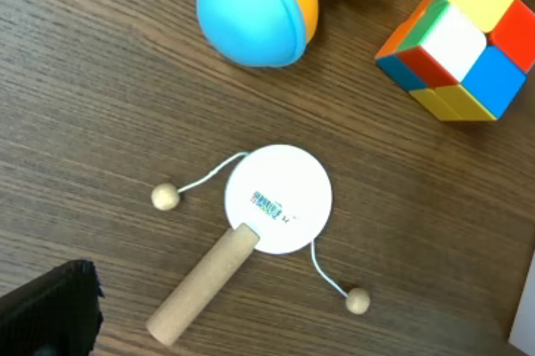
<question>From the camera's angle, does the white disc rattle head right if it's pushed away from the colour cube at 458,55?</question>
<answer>no</answer>
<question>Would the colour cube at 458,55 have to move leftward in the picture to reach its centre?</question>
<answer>yes</answer>
